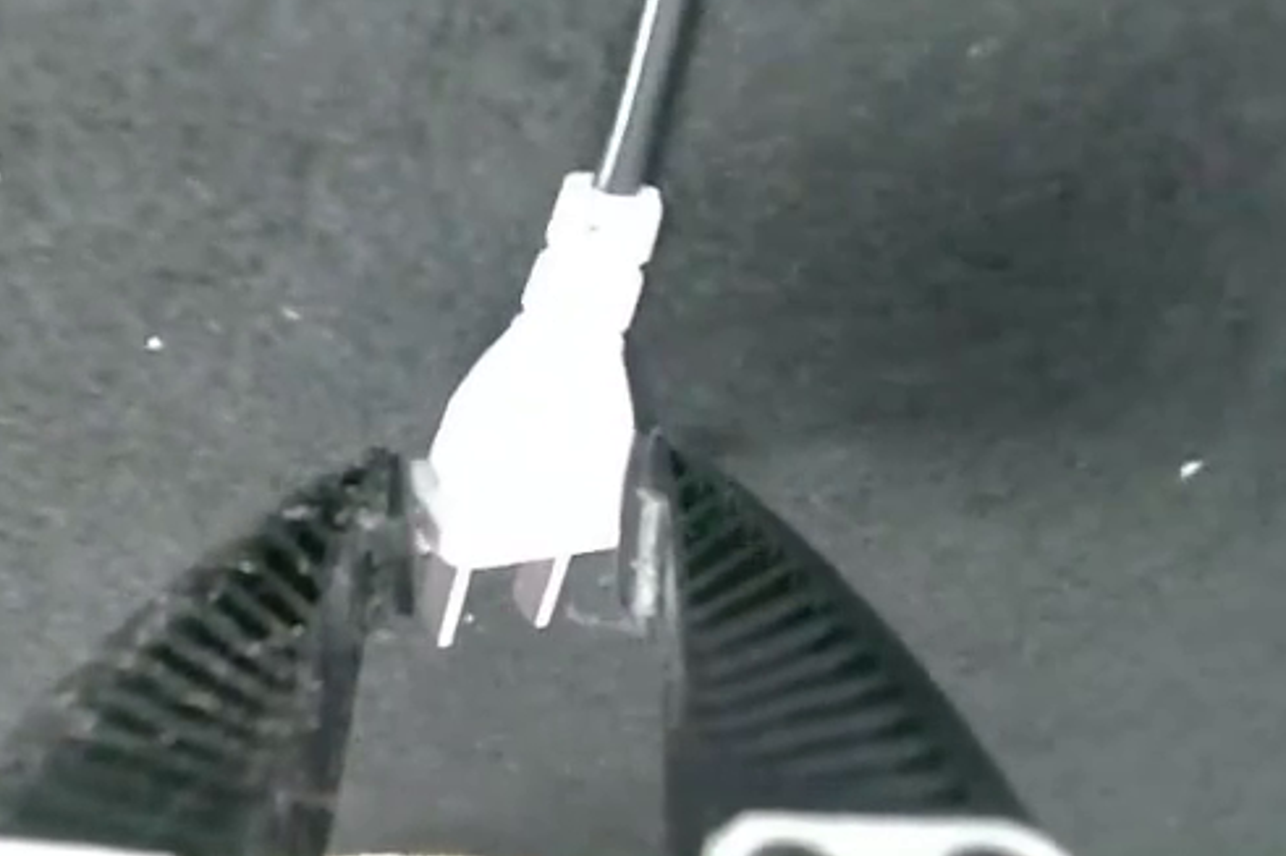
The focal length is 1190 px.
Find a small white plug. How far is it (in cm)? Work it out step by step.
Position in the image: (519, 482)
Endpoints: (452, 400), (633, 428)
Span in the image = √((633 - 452)² + (428 - 400)²) = 183 px
Physical span ≈ 1.9 cm
Depth = focal length × physical span / span in the image = 1190 × 1.9 / 183 = 12.4 cm
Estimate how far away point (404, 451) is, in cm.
13.3
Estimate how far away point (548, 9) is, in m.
0.105
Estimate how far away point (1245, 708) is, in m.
0.149
